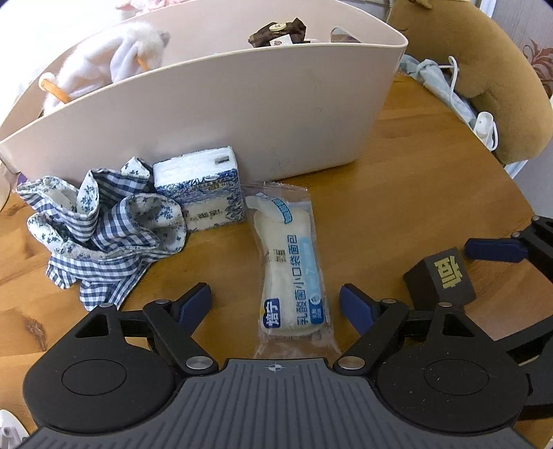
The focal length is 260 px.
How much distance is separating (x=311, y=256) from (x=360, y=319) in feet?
0.172

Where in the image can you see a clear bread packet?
(291, 267)

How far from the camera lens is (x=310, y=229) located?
0.163m

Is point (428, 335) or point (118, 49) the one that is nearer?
point (428, 335)

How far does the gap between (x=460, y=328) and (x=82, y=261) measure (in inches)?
7.70

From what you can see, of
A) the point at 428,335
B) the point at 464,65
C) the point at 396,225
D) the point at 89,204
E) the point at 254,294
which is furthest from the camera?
the point at 464,65

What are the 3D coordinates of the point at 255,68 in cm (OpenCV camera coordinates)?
(-0.9, -7.1, 10.0)

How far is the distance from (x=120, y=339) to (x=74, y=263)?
100mm

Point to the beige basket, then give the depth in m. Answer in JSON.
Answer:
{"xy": [241, 114], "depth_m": 0.122}

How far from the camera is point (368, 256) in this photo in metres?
0.167

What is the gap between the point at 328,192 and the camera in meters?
0.192

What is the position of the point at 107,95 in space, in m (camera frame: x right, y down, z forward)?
(-0.074, -0.058, 0.085)

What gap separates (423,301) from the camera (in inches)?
5.54

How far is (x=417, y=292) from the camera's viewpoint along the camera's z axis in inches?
5.77

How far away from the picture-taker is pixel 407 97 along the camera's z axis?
0.287 m

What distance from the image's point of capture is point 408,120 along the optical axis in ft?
0.844

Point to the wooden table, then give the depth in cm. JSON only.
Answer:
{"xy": [397, 193], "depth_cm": 19.8}

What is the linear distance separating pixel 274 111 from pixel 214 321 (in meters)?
0.126

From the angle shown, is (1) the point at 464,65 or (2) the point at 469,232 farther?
(1) the point at 464,65
